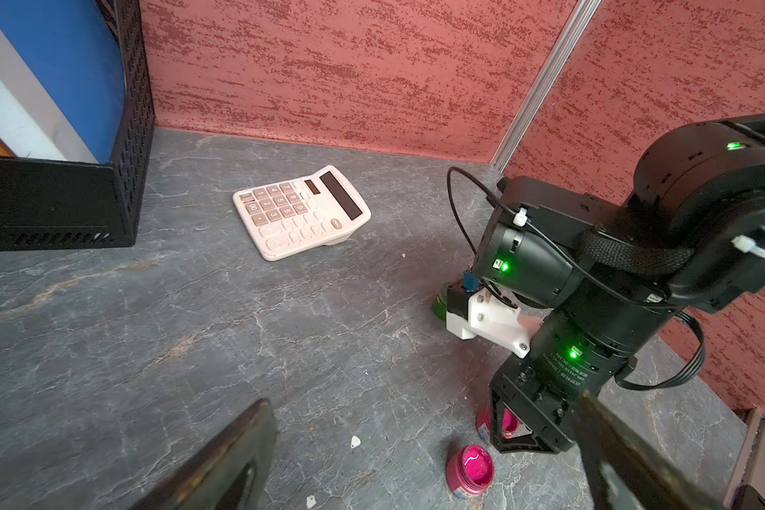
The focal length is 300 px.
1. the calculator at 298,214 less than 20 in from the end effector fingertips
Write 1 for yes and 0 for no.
1
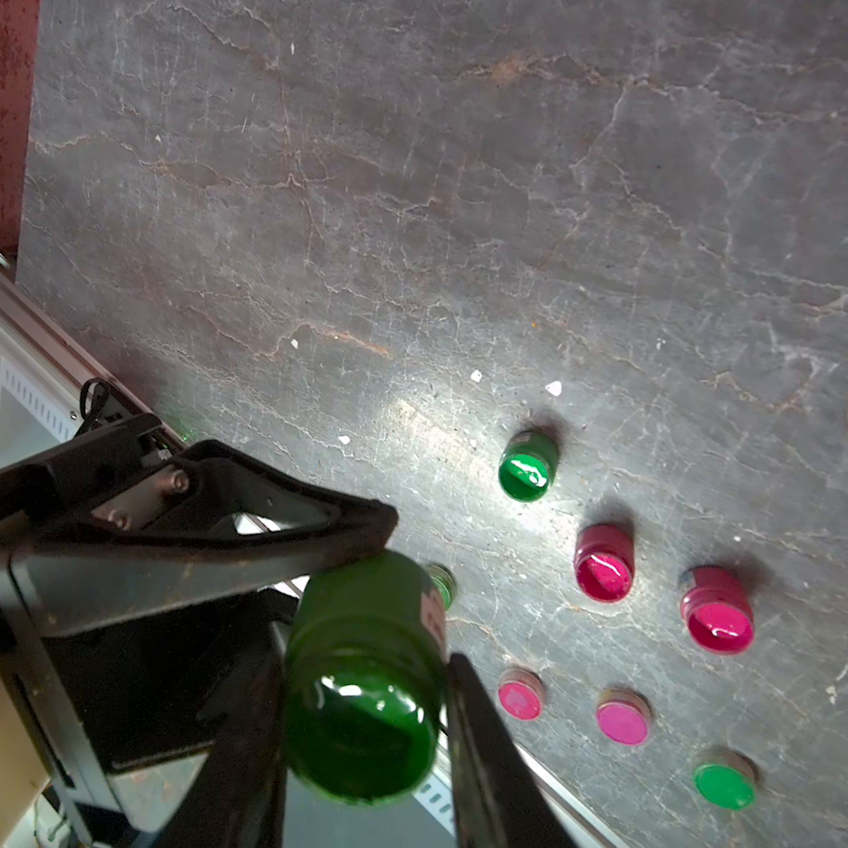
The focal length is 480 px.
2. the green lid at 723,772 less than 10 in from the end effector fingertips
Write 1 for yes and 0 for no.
0
